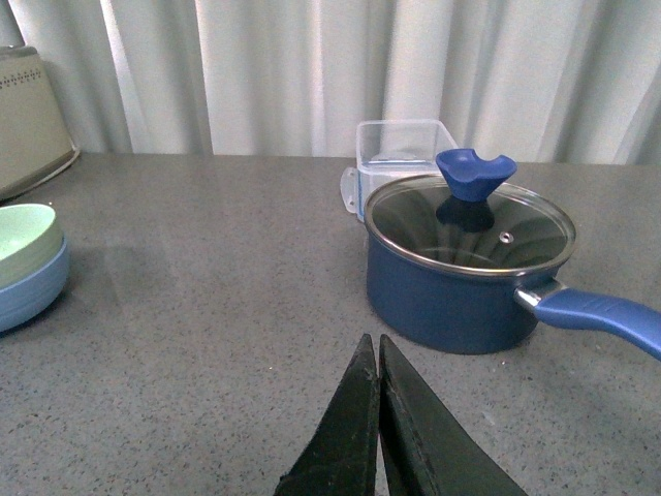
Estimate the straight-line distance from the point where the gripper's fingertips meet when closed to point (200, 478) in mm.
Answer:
209

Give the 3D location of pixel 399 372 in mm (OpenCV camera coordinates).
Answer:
(14, 25, 84)

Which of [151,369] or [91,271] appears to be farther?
[91,271]

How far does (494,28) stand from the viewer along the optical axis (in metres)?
0.62

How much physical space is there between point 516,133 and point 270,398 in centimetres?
61.4

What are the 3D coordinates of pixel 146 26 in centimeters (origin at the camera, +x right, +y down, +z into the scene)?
(-29.1, -35.7, 64.1)

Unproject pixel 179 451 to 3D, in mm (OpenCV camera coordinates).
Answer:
(-99, 129, 266)

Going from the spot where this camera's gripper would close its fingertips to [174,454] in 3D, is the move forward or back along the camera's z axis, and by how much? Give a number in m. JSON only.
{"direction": "forward", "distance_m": 0.164}

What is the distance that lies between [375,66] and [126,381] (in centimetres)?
57.6

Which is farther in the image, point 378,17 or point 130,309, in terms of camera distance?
point 378,17

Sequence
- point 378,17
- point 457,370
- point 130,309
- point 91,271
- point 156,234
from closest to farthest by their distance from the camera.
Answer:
point 457,370 → point 130,309 → point 91,271 → point 156,234 → point 378,17

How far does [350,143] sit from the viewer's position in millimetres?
719

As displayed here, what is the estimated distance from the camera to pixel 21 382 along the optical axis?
1.026 feet

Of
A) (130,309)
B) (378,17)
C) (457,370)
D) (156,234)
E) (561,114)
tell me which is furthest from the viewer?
(561,114)

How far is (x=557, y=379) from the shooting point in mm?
315

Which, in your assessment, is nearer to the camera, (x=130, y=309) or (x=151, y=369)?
(x=151, y=369)

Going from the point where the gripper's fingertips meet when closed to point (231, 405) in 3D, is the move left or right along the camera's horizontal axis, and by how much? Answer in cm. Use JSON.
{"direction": "left", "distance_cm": 7.9}

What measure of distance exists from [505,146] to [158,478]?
690 mm

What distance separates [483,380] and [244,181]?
0.47 meters

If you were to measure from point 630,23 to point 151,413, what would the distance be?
79.9 cm

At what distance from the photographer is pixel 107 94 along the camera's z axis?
71.6cm

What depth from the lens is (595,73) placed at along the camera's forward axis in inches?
25.94

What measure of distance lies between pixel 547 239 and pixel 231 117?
1.863 feet

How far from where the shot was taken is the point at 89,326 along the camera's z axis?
0.37m

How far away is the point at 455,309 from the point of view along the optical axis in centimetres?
30.8

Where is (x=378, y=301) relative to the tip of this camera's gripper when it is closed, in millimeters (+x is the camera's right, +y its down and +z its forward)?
(34, 20, 263)

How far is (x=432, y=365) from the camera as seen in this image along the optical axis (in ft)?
1.08
